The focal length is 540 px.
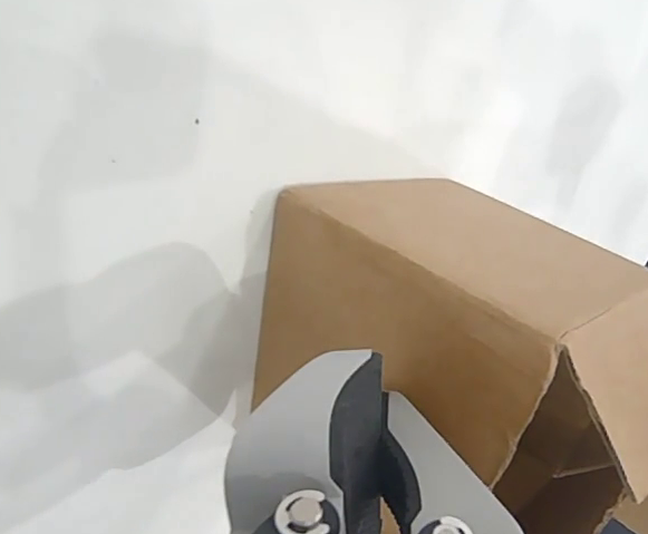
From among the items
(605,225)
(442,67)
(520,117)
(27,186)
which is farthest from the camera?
(605,225)

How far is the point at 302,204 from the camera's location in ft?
0.477

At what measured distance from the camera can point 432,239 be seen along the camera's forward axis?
141mm

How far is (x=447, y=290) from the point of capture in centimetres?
12.1

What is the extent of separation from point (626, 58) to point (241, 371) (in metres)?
0.237

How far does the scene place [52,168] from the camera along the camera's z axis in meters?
0.105

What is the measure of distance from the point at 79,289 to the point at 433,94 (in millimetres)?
118

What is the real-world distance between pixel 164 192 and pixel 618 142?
0.279m

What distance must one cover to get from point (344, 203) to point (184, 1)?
0.059 m

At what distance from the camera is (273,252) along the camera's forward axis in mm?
155

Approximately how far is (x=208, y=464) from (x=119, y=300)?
0.072 m

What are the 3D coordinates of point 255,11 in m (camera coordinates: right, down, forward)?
(-0.013, -0.051, 0.124)

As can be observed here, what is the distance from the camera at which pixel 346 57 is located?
5.75 inches

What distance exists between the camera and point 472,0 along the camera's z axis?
0.171 meters

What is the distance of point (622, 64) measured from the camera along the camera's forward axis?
26.6 cm

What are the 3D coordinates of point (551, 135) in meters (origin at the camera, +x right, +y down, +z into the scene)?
(0.101, -0.058, 0.246)

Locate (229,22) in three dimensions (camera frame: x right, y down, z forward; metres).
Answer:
(-0.018, -0.047, 0.121)

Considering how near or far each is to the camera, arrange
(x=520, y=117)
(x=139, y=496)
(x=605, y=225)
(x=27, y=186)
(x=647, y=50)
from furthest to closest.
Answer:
1. (x=605, y=225)
2. (x=647, y=50)
3. (x=520, y=117)
4. (x=139, y=496)
5. (x=27, y=186)

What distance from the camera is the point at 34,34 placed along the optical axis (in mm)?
96

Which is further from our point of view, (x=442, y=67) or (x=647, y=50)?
(x=647, y=50)

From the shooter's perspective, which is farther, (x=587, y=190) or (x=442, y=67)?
(x=587, y=190)
